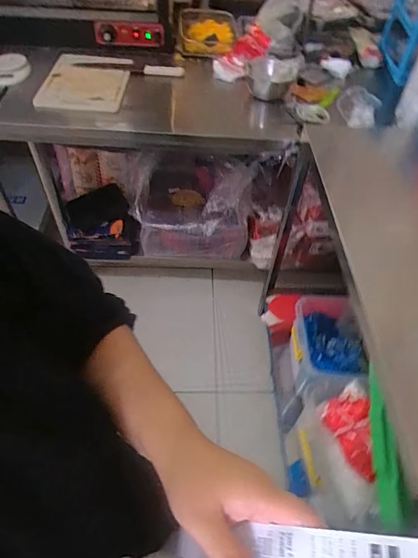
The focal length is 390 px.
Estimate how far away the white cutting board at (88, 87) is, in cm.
126.0
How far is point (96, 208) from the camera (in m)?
1.506
